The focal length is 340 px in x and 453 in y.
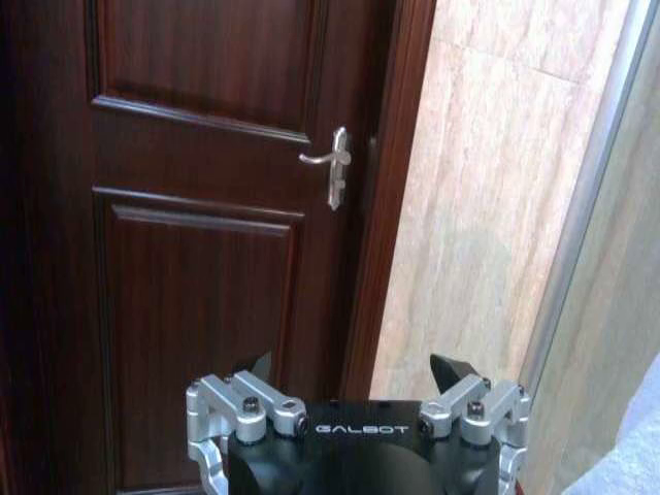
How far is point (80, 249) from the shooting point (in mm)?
746

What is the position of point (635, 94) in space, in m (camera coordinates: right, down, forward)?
(0.741, -0.288, 0.832)

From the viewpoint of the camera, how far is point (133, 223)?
75.7cm

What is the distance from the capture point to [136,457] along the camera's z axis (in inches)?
36.77

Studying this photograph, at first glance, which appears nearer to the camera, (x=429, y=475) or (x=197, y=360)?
(x=429, y=475)

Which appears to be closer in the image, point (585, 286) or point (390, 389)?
point (390, 389)

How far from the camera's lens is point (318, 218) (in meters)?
0.858

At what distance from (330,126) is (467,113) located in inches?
12.55

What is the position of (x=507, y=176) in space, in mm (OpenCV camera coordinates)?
(435, -139, 849)

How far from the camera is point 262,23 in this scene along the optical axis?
2.357 feet

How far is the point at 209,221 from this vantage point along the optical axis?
796 millimetres

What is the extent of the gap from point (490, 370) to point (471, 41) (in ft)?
2.242

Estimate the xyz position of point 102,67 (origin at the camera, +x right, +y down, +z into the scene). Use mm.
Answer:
(-464, -273, 668)

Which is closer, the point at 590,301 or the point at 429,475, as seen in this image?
the point at 429,475

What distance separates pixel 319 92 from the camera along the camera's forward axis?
2.568ft

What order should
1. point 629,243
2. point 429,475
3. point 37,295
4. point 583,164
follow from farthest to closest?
point 629,243 > point 583,164 > point 37,295 > point 429,475

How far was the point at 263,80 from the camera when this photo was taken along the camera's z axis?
74.8 cm

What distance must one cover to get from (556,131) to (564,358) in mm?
547

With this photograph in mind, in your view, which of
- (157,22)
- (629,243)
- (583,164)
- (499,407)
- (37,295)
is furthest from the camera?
(629,243)

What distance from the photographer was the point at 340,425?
0.466ft

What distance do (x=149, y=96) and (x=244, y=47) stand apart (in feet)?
0.701

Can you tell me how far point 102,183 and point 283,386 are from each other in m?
0.590

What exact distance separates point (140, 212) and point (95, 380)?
35.7 centimetres
